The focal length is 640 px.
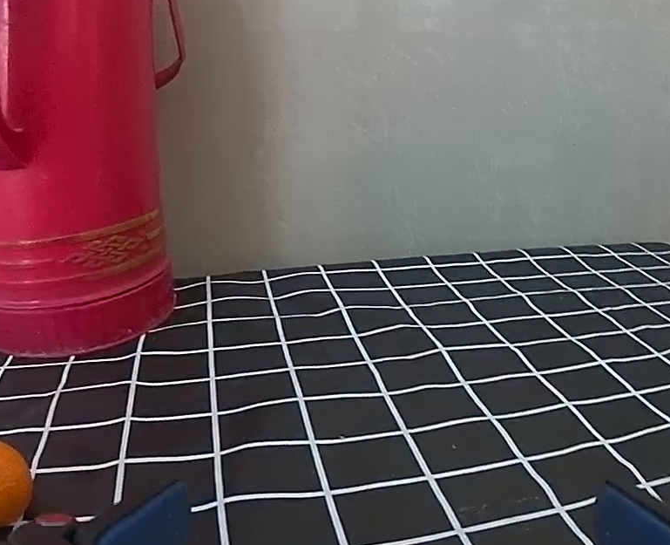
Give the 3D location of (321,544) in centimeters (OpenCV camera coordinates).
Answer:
(-0.6, 10.3, 23.2)

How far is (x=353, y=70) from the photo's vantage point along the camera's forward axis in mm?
523

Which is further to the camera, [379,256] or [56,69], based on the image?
[379,256]

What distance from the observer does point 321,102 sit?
0.525m

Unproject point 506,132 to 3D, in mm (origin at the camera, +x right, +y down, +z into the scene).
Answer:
(153, -128, 565)

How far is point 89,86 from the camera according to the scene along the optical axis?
0.358m

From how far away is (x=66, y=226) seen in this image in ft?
1.225

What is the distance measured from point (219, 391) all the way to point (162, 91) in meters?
0.270

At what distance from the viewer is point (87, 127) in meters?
0.364

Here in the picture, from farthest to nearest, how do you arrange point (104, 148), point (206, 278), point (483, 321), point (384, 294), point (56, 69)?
1. point (206, 278)
2. point (384, 294)
3. point (483, 321)
4. point (104, 148)
5. point (56, 69)

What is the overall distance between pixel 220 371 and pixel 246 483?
0.108 metres

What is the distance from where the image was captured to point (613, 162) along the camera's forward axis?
59.6cm

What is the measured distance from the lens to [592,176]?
0.595m

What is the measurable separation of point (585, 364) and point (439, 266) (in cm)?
19.5

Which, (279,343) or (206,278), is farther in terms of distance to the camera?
(206,278)

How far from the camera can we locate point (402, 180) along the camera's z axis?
55.9cm

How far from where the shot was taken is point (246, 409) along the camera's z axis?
327 mm

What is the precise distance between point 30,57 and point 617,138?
521 millimetres

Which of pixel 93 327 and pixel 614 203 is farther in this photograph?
pixel 614 203

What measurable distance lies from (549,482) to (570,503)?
17mm

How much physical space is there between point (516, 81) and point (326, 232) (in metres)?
0.219

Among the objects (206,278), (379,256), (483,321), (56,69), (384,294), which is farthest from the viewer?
(379,256)

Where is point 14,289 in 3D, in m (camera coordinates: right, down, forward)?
(-0.205, 0.007, 0.378)
